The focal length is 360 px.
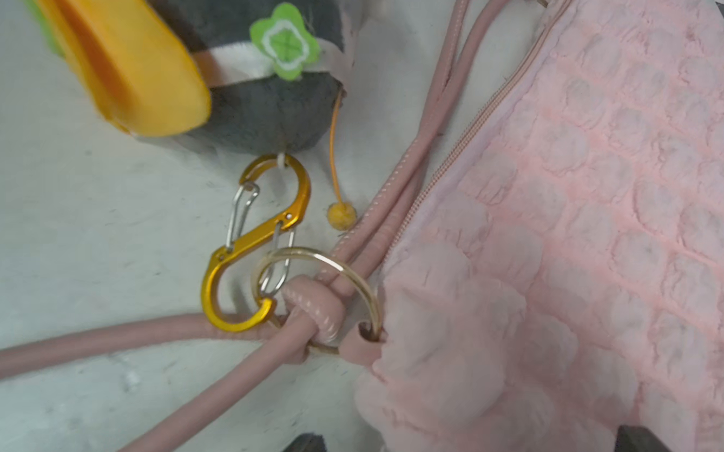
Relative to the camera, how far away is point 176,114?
0.300ft

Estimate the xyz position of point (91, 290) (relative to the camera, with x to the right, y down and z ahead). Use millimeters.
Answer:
(-75, 17, 122)

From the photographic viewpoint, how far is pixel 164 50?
0.085 metres

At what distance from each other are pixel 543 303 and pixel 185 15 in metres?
0.127

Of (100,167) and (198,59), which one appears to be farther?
(100,167)

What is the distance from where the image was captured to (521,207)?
13.5 cm

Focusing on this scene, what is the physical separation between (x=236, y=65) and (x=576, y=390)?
133 mm

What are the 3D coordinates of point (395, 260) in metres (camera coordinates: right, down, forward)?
(0.012, 0.011, 0.121)

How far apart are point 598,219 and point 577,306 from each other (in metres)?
0.037

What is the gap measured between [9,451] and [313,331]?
7.6cm

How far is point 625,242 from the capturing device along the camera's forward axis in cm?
13.0

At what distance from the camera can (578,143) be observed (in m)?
0.145

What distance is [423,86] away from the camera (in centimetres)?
17.4

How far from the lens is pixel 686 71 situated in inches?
6.42

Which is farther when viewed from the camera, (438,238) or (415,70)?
(415,70)

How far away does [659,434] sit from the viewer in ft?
0.345

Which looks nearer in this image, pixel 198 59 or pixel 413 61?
pixel 198 59

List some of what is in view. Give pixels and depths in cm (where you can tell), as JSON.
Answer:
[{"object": "gold ring", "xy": [316, 291]}, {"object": "gold carabiner", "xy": [254, 241], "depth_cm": 12.3}]
